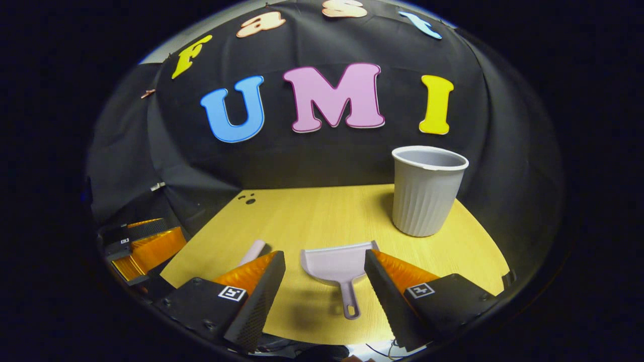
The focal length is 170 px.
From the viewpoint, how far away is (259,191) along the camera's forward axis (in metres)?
0.81

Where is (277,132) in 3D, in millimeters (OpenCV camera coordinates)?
(-167, -216, 546)

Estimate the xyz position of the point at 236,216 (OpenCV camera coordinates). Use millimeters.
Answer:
(-387, 160, 636)

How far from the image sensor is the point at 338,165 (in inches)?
24.66

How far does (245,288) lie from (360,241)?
437 mm

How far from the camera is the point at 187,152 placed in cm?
58.4

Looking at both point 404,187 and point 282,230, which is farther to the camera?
point 282,230

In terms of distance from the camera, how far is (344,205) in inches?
24.93

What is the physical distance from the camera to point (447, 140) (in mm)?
488

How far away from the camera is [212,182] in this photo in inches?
27.48

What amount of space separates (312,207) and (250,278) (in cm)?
55.8

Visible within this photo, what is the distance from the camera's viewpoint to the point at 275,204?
2.275 feet

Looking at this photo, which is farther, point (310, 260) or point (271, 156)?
point (271, 156)

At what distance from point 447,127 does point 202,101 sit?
1004 mm

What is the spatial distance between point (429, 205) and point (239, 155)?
0.70 meters

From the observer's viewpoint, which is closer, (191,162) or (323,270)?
(323,270)

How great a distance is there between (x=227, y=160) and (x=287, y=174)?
11.35 inches

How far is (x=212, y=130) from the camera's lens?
0.52 m

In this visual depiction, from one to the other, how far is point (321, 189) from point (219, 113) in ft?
1.96

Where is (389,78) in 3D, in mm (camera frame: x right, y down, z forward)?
(222, -403, 391)

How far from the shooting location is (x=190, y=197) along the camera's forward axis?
68.0 cm
